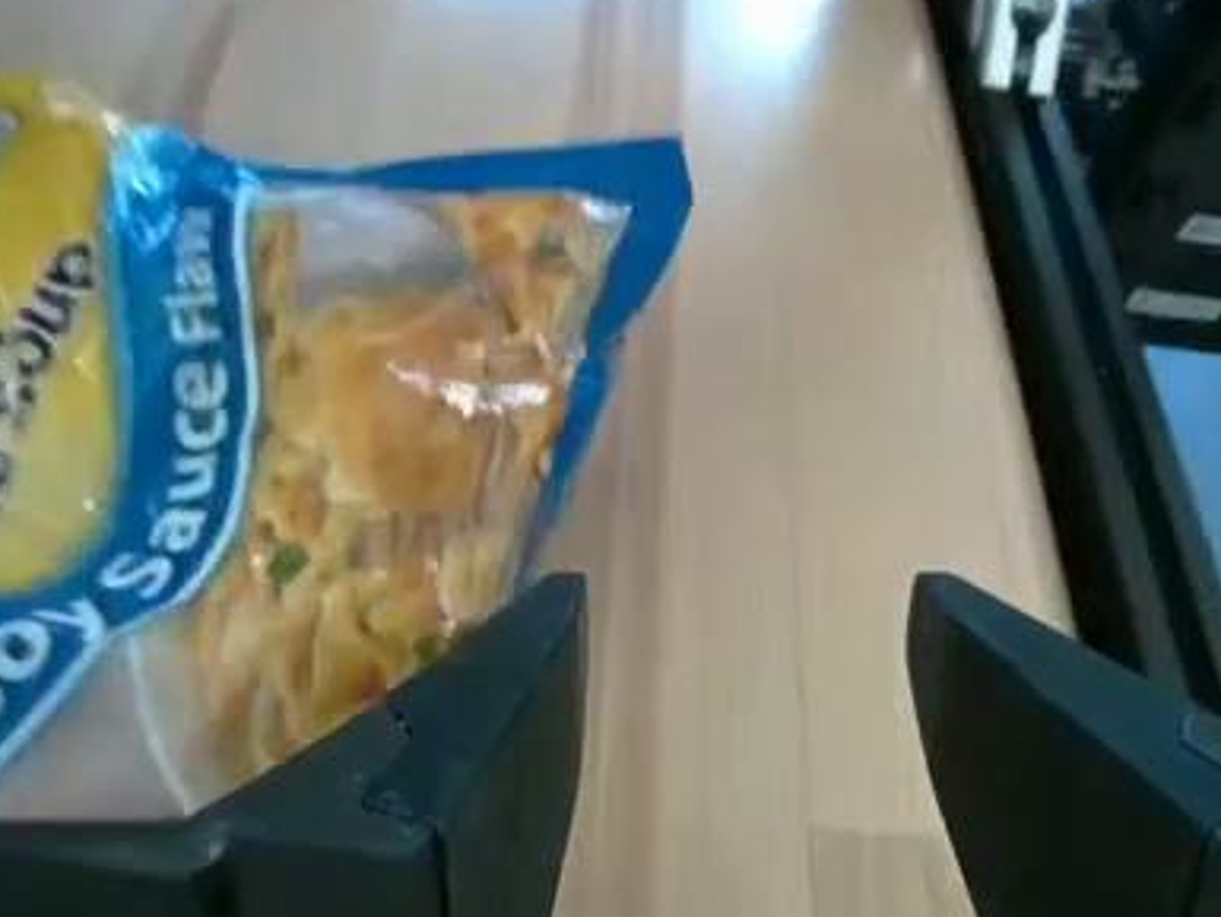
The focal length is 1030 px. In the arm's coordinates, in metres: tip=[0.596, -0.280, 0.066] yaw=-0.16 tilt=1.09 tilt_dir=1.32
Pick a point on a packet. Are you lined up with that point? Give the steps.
Packet: at (166, 423)
Spot straight below the gripper: (659, 802)
Error right in the image ~ -0.069 m
Error up in the image ~ 0.027 m
Image right, in the arm's axes = (cos(yaw), sin(yaw)) = (cos(-0.16), sin(-0.16)) = (0.987, -0.159)
Image up, in the arm's axes = (-sin(yaw), cos(yaw)) = (0.159, 0.987)
Move = error right * image right + error up * image up = -0.069 * (0.987, -0.159) + 0.027 * (0.159, 0.987) = (-0.064, 0.038) m
New position = tip + move = (0.596, -0.280) + (-0.064, 0.038) = (0.532, -0.242) m
Length of the move = sqrt((-0.064)**2 + 0.038**2) = 0.074 m
Lined up (within 0.02 m)? 0.074 >= 0.02, so no
